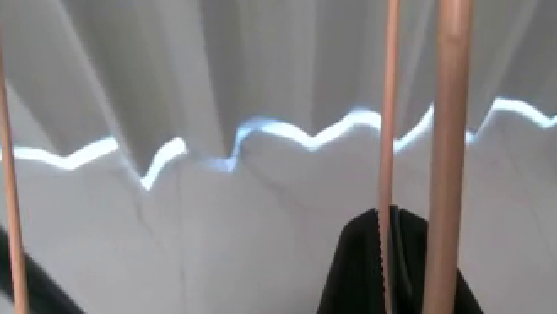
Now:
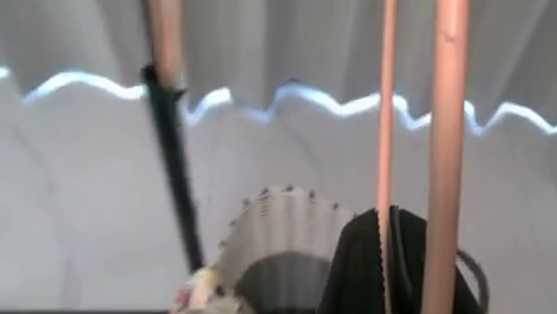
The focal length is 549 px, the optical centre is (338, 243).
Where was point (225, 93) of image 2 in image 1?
[179, 145]
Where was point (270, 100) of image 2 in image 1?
[232, 144]
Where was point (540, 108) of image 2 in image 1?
[535, 100]
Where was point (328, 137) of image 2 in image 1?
[302, 175]
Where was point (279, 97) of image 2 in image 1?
[241, 138]
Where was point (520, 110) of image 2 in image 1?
[513, 105]
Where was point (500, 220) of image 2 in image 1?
[510, 241]
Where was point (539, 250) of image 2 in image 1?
out of view
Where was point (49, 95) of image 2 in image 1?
out of view
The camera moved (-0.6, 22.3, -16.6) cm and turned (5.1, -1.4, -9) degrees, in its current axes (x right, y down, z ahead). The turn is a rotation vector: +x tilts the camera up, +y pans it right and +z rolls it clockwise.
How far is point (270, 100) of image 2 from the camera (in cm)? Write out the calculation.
Same point in image 1: (232, 144)
Lens distortion: small
Corrected for the turn = (232, 144) rotated by (-5.1, 1.4, 9) degrees = (260, 180)
Disparity in y = 180 - 100 = 80 px
Pixels from centre = 180 - 243 = -63 px
Depth = (focal length · move down - pixels from centre · move ahead) / disparity = (549 · 22.3 - (-63) · (-16.6)) / 80 = (12242.7 - 1045.8) / 80 = 11196.9 / 80 = 140.0 cm
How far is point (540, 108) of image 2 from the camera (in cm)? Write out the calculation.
Same point in image 1: (535, 100)
Lens distortion: small
Corrected for the turn = (535, 100) rotated by (-5.1, 1.4, 9) degrees = (563, 183)
Disparity in y = 183 - 108 = 75 px
Pixels from centre = 183 - 243 = -60 px
Depth = (focal length · move down - pixels from centre · move ahead) / disparity = (549 · 22.3 - (-60) · (-16.6)) / 75 = (12242.7 - 996) / 75 = 11246.7 / 75 = 150.0 cm
